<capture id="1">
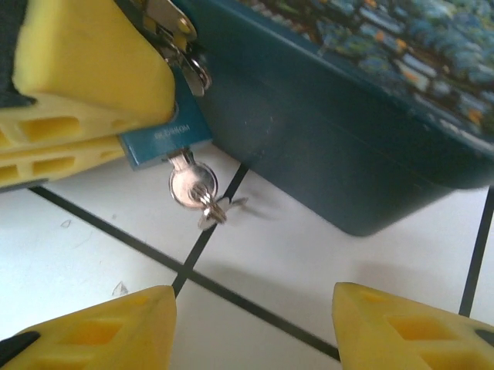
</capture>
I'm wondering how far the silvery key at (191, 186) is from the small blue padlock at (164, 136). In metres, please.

0.015 metres

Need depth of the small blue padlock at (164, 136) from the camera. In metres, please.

0.079 metres

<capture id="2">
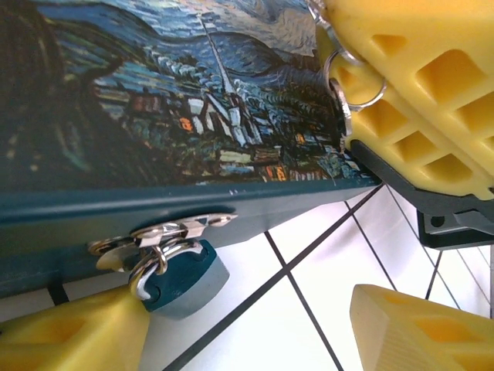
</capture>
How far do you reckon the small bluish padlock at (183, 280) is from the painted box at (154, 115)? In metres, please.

0.042 metres

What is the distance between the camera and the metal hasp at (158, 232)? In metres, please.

0.057 metres

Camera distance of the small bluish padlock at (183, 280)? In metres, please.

0.074 metres

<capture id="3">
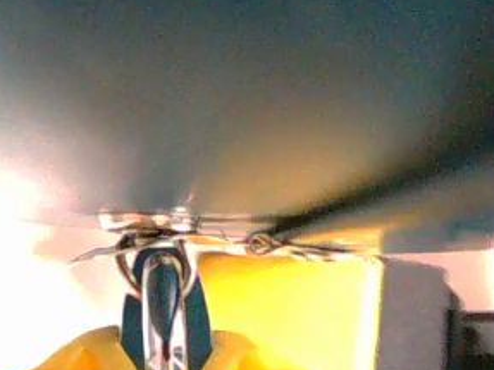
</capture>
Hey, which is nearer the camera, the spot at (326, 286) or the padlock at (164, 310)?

the padlock at (164, 310)

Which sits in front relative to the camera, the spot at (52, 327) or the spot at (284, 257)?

the spot at (284, 257)

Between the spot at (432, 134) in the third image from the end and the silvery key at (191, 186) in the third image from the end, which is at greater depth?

the silvery key at (191, 186) in the third image from the end

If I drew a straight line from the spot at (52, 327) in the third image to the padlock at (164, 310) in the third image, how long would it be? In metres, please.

0.127 metres

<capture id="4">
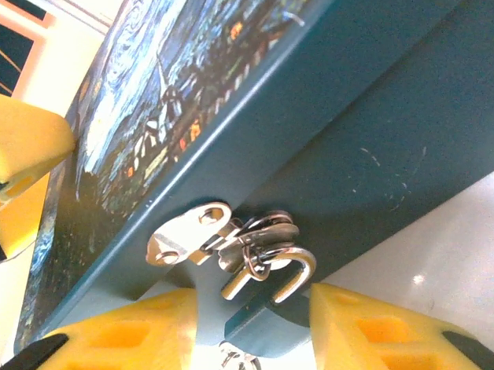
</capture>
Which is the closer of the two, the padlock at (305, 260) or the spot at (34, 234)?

the padlock at (305, 260)

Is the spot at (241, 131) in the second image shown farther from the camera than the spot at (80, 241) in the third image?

no

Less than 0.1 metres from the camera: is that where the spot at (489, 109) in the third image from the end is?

yes

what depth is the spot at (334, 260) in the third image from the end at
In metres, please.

0.197 metres

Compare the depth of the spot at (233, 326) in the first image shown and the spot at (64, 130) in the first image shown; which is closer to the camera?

the spot at (64, 130) in the first image shown

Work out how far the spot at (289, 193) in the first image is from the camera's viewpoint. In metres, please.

0.124 metres

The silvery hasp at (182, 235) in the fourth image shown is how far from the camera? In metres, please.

0.063 metres

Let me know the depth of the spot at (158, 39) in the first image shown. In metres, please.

0.077 metres

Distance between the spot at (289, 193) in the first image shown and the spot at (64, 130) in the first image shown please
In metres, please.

0.083 metres

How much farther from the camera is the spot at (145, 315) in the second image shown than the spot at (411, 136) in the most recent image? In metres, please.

0.029 metres

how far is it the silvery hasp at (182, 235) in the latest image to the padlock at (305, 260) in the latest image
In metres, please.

0.033 metres

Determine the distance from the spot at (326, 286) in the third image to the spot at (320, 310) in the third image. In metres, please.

0.005 metres

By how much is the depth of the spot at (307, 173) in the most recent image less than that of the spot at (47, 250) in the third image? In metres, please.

0.129 metres

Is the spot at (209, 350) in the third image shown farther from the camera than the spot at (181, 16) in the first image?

yes

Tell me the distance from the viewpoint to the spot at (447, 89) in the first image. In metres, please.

0.051 metres

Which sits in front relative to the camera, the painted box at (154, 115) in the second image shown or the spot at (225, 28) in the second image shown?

the painted box at (154, 115) in the second image shown

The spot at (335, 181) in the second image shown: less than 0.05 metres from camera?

no

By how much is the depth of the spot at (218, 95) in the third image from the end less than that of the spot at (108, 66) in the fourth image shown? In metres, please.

0.056 metres

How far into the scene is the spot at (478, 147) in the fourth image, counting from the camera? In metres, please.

0.070 metres

